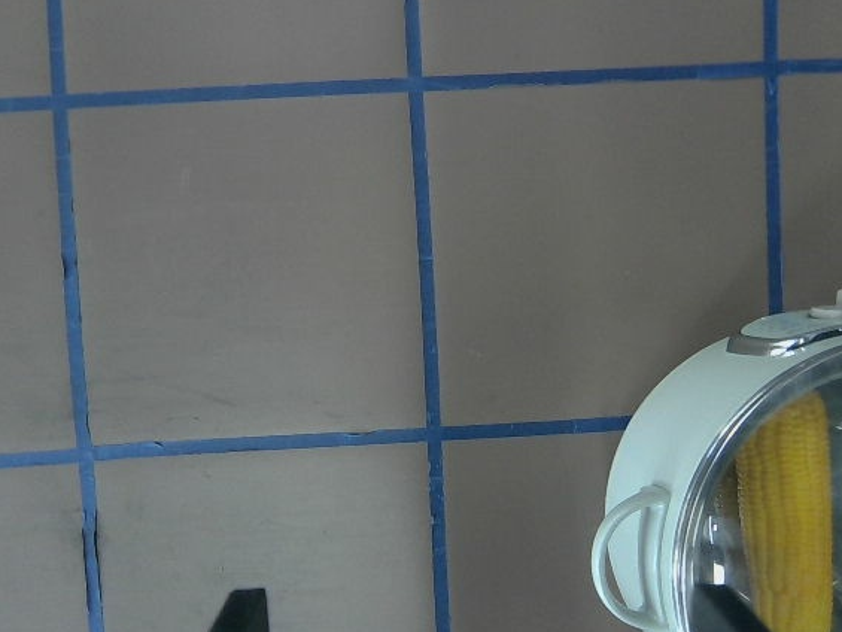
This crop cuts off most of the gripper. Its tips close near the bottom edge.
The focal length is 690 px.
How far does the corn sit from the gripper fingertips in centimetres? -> 30.2cm
